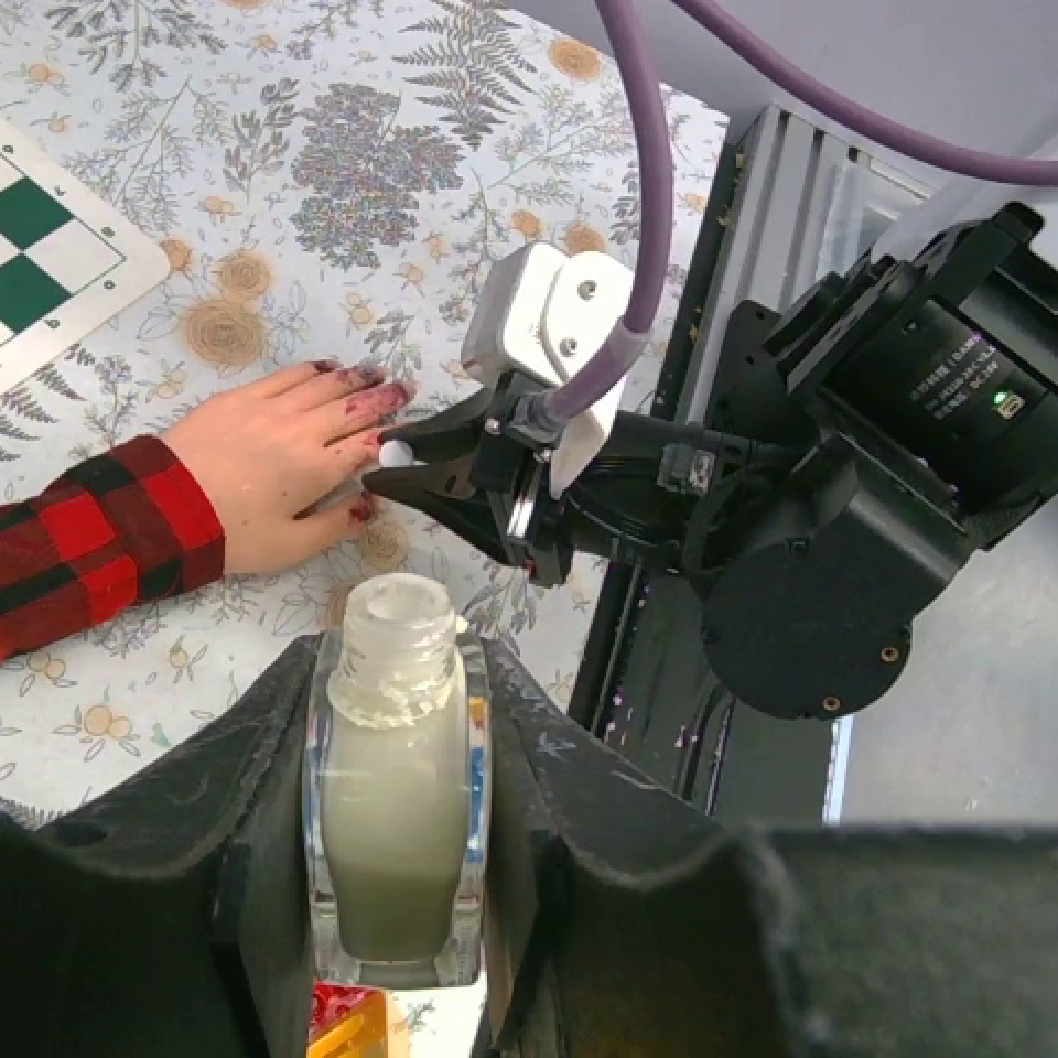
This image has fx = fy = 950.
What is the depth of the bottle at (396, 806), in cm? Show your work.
True span ~ 5.0 cm
Edge pixels: (396, 574), (396, 988)
Span in pixels = 988 - 574 = 414 px
Depth = focal length * true span / span in pixels = 950 * 5.0 / 414 = 11.5 cm
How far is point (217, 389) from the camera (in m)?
0.488
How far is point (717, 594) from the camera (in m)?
0.272
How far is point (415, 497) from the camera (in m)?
0.418
